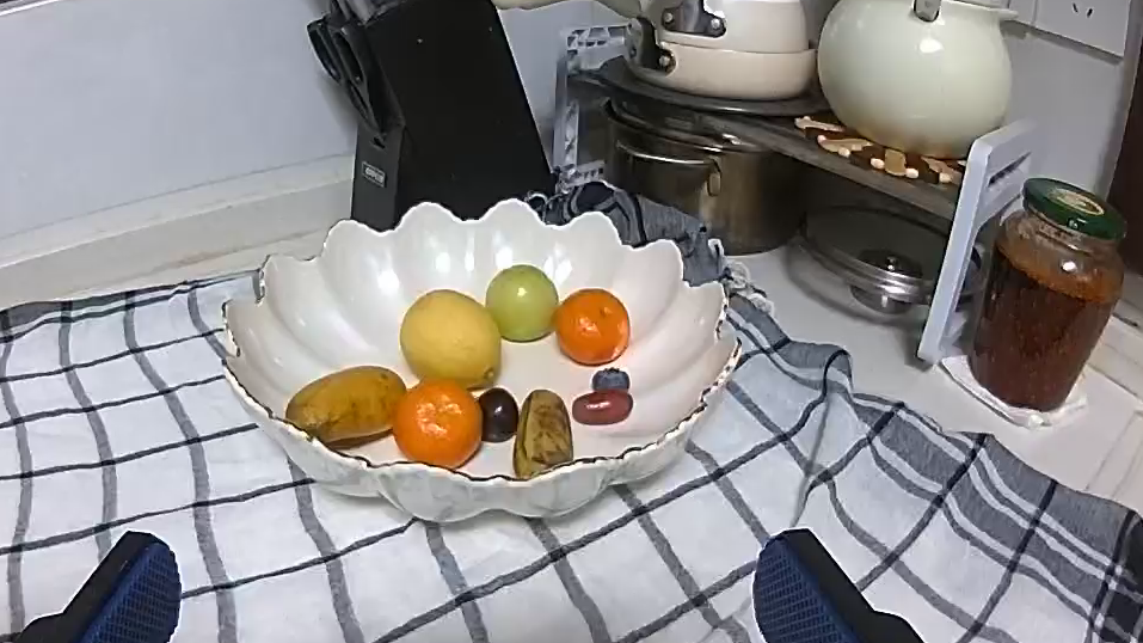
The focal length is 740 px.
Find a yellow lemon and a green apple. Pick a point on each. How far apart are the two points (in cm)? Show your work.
Yellow lemon: pixel (450, 336), depth ≈ 41.8 cm
Green apple: pixel (522, 300), depth ≈ 47.1 cm
Offset in the image plane ≈ 5.0 cm
Depth offset = 47.1 - 41.8 = 5.3 cm
Straight-line distance = √(offset in the image plane² + depth offset²) = √(5.0² + 5.3²) = 7.3 cm
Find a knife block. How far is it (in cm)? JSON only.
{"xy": [444, 89], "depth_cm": 54.5}
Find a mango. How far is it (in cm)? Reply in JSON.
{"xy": [345, 402], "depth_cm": 36.8}
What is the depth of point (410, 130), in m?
0.547
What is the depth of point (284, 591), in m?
0.322
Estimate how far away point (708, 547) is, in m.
0.339
